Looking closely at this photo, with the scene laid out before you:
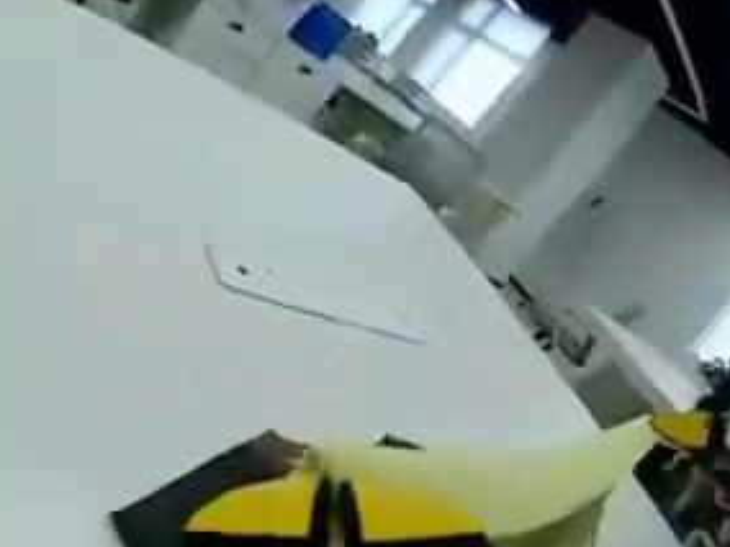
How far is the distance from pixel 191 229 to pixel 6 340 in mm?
243

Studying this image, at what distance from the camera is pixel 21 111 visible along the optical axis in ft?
1.316

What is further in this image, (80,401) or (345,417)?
(345,417)

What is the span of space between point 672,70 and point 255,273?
534.8 cm

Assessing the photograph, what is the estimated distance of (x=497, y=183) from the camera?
4728 mm

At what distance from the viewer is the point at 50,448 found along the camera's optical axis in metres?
0.216

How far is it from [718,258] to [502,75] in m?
3.028

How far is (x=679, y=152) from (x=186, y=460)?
5856mm

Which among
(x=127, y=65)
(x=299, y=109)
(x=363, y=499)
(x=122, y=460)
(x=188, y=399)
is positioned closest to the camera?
(x=363, y=499)

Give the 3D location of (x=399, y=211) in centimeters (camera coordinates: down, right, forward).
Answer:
(-12.0, 6.8, 105.8)

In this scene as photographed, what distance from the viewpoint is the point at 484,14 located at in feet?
19.712

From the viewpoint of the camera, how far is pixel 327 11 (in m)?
2.494

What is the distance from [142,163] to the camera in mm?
493

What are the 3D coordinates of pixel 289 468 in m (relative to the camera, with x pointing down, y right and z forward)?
(0.121, -0.045, 0.318)

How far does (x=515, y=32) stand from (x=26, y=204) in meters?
6.342

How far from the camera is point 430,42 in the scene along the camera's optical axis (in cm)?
631.0

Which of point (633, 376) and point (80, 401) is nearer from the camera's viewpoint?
point (80, 401)

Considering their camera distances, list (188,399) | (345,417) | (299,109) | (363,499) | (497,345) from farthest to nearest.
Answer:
(299,109), (497,345), (345,417), (188,399), (363,499)

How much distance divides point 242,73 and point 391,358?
6.822 feet

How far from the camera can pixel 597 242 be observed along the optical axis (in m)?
5.167

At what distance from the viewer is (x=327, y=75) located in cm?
250.8

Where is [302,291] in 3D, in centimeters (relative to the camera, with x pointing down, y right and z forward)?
(1.7, -6.1, 52.3)

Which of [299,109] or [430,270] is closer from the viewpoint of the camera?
[430,270]
